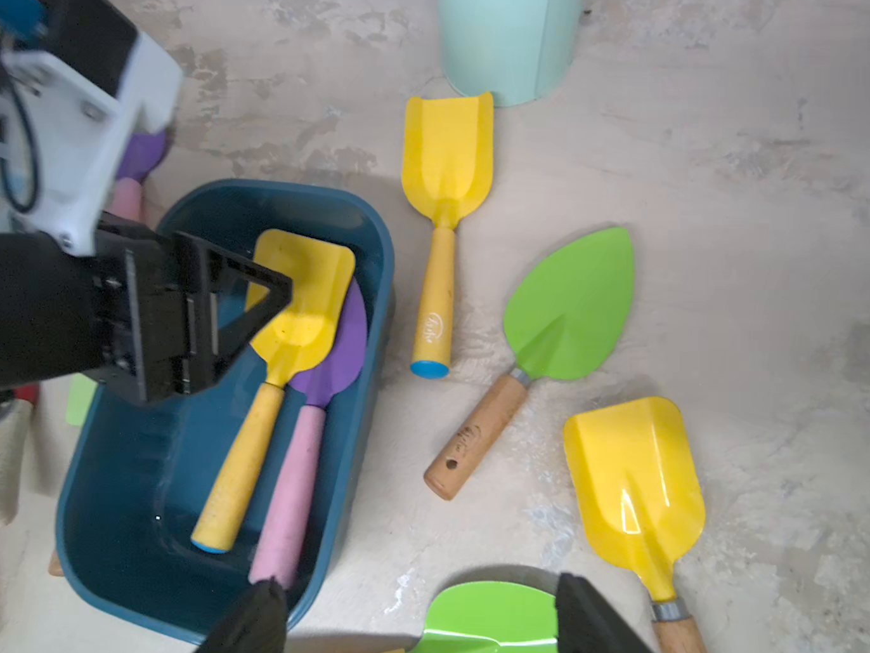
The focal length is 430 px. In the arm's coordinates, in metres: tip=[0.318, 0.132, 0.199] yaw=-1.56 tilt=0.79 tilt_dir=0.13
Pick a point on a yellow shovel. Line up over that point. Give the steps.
Yellow shovel: at (447, 139)
Going straight down, the gripper lands at: (455, 548)
Offset right in the picture ≈ 0.002 m
Offset up in the picture ≈ 0.275 m
Picture right, in the arm's axes = (cos(yaw), sin(yaw)) = (cos(-1.56), sin(-1.56)) = (0.011, -1.000)
Picture up, in the arm's axes = (-sin(yaw), cos(yaw)) = (1.000, 0.011)
Move = offset right * picture right + offset up * picture up = 0.002 * (0.011, -1.000) + 0.275 * (1.000, 0.011) = (0.275, 0.001) m
Target = tip + move = (0.318, 0.132) + (0.275, 0.001) = (0.593, 0.133) m
Distance to move = sqrt(0.275^2 + 0.001^2) = 0.275 m
Lined up to begin with (within 0.02 m)? 0.275 >= 0.02, so no
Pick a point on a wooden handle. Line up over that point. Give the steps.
Wooden handle: at (464, 452)
Going straight down, the gripper lands at: (455, 548)
Offset right in the picture ≈ 0.008 m
Offset up in the picture ≈ 0.052 m
Picture right, in the arm's axes = (cos(yaw), sin(yaw)) = (cos(-1.56), sin(-1.56)) = (0.011, -1.000)
Picture up, in the arm's axes = (-sin(yaw), cos(yaw)) = (1.000, 0.011)
Move = offset right * picture right + offset up * picture up = 0.008 * (0.011, -1.000) + 0.052 * (1.000, 0.011) = (0.052, -0.007) m
Target = tip + move = (0.318, 0.132) + (0.052, -0.007) = (0.370, 0.125) m
Distance to move = sqrt(0.052^2 + (-0.007)^2) = 0.052 m
Lined up to begin with (within 0.02 m)? 0.052 >= 0.02, so no
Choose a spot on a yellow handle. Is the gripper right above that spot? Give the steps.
Yellow handle: at (219, 523)
Going straight down, the gripper lands at: (455, 548)
Offset right in the picture ≈ -0.145 m
Offset up in the picture ≈ 0.014 m
Picture right, in the arm's axes = (cos(yaw), sin(yaw)) = (cos(-1.56), sin(-1.56)) = (0.011, -1.000)
Picture up, in the arm's axes = (-sin(yaw), cos(yaw)) = (1.000, 0.011)
Move = offset right * picture right + offset up * picture up = -0.145 * (0.011, -1.000) + 0.014 * (1.000, 0.011) = (0.012, 0.145) m
Target = tip + move = (0.318, 0.132) + (0.012, 0.145) = (0.330, 0.277) m
Distance to move = sqrt(0.012^2 + 0.145^2) = 0.145 m
Lined up (within 0.02 m)? 0.145 >= 0.02, so no
